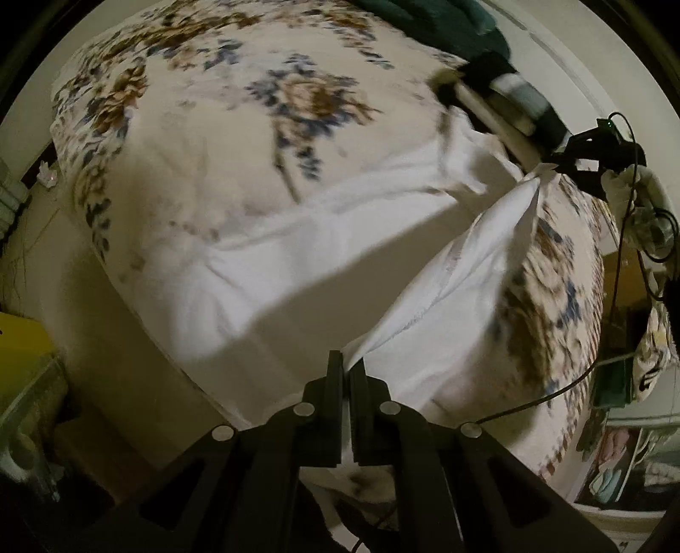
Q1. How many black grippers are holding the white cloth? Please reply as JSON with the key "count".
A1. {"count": 2}

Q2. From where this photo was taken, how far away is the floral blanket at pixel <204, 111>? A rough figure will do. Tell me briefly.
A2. Its depth is about 24cm.

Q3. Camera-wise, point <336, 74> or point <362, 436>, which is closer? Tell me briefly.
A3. point <362, 436>

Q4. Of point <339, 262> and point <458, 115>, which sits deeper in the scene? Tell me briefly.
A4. Point <458, 115> is the farther one.

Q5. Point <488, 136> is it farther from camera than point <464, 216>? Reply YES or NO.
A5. YES

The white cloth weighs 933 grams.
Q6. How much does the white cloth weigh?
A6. The white cloth weighs 933 grams.

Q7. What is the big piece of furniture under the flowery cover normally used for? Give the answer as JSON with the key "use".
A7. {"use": "sleeping or resting on"}

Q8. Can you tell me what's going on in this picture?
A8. A black gripper in the foreground pinches part of a white cloth lying on a floral-patterned bed cover, while another black gripper at the upper right holds the cloth too.

